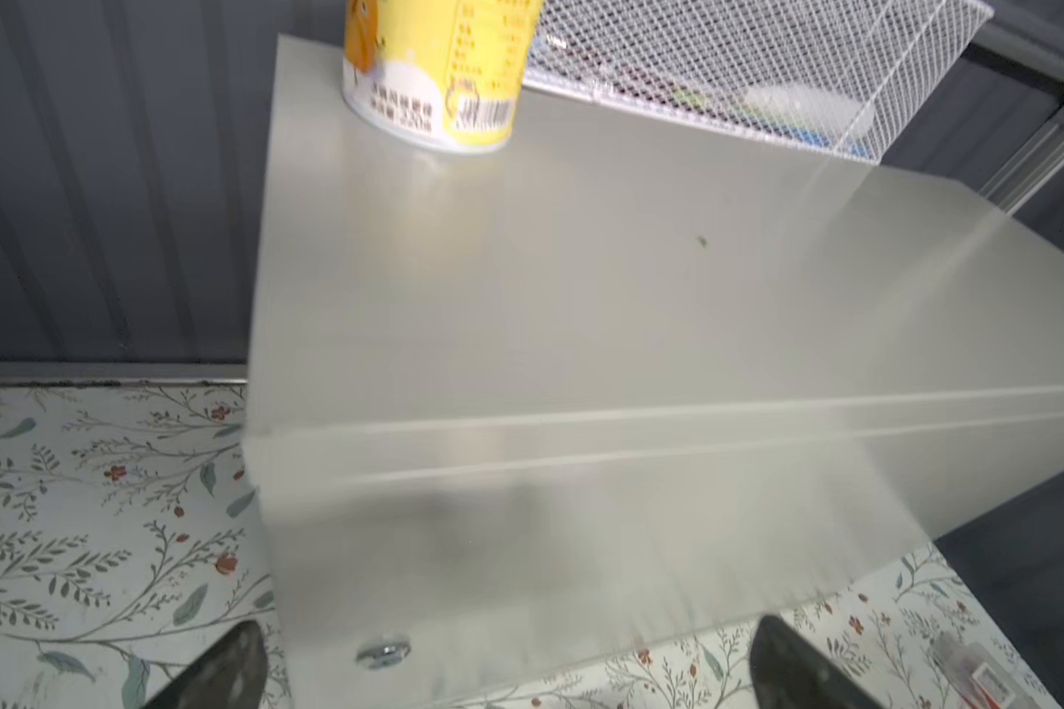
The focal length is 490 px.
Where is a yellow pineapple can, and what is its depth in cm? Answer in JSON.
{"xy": [444, 5], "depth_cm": 16.0}
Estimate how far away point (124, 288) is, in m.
0.456
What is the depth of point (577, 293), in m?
0.155
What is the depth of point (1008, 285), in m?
0.278
